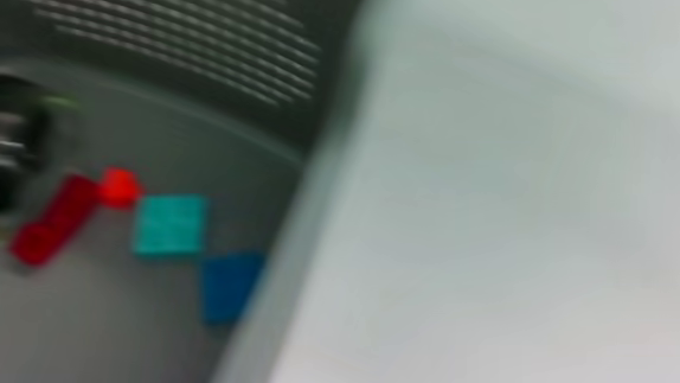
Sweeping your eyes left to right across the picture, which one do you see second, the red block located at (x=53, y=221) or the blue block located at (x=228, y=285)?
the blue block
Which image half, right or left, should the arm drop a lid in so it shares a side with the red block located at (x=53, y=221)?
left
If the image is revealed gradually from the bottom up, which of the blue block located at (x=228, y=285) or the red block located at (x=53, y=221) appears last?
the red block
